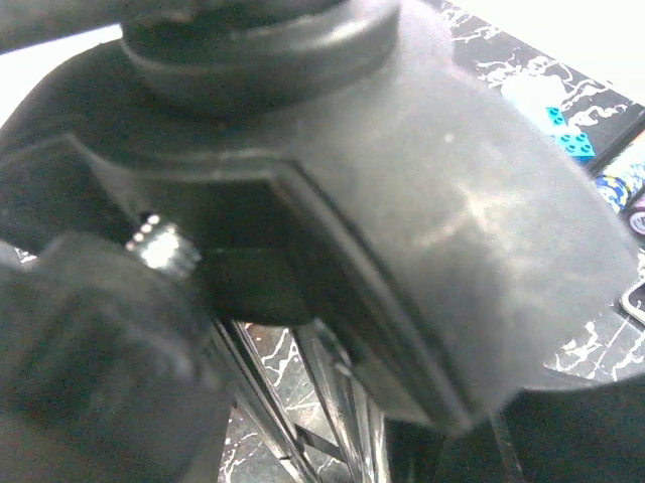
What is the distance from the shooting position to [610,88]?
518mm

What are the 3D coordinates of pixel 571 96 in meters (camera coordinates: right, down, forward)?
(0.326, -0.196, 0.512)

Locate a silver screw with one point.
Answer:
[162, 245]

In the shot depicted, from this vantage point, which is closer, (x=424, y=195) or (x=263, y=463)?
(x=424, y=195)

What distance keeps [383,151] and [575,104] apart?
60.0cm

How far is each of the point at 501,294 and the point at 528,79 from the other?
0.538m

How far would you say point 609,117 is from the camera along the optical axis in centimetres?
49.0

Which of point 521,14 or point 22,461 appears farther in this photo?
point 521,14

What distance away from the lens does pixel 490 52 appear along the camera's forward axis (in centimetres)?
56.5

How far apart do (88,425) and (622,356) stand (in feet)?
1.386

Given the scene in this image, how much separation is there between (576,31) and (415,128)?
0.651 m

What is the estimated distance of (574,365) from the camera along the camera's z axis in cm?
33.6

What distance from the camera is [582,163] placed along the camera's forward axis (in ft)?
1.346

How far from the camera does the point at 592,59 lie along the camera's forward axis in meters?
0.522

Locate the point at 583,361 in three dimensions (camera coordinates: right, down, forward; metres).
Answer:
(0.224, 0.100, 0.337)

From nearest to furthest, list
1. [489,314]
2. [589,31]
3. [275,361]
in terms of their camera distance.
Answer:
[489,314] → [275,361] → [589,31]

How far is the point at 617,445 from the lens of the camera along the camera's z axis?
0.097 feet

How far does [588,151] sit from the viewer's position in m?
0.409
